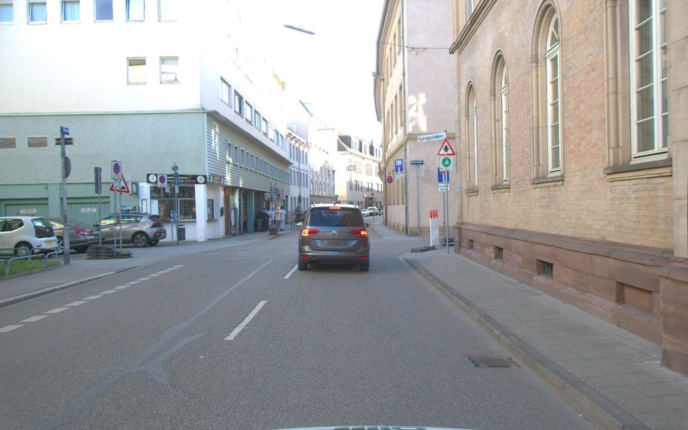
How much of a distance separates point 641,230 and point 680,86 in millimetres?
2037

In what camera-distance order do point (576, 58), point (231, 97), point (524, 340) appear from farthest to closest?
point (231, 97)
point (576, 58)
point (524, 340)

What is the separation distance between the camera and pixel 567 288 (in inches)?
340

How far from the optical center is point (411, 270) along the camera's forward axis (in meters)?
14.7

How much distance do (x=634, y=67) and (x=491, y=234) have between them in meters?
6.69

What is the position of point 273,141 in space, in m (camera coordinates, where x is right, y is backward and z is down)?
(-7.27, -55.63, -6.45)

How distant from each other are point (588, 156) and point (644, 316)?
248 centimetres

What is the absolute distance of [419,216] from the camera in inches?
1163

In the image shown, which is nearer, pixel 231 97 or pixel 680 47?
pixel 680 47

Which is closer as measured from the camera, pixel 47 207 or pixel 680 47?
pixel 680 47

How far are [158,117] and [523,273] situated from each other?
76.8 feet

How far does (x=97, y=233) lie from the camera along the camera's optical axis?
22860mm

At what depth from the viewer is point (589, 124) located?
312 inches

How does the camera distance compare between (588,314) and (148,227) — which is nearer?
(588,314)

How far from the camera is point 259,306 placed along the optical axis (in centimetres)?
932

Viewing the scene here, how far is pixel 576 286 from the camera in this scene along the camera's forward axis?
8.32m

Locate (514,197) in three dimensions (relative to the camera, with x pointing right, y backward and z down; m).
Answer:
(3.35, -11.75, -0.27)

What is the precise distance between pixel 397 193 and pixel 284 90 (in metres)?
32.7

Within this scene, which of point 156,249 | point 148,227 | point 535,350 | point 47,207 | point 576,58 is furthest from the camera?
point 47,207

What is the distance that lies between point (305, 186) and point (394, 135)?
40.5 m

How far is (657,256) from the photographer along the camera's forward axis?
6.20 m

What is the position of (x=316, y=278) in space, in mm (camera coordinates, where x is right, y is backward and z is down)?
(-726, -12895, 1428)

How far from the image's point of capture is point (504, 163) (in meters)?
13.2
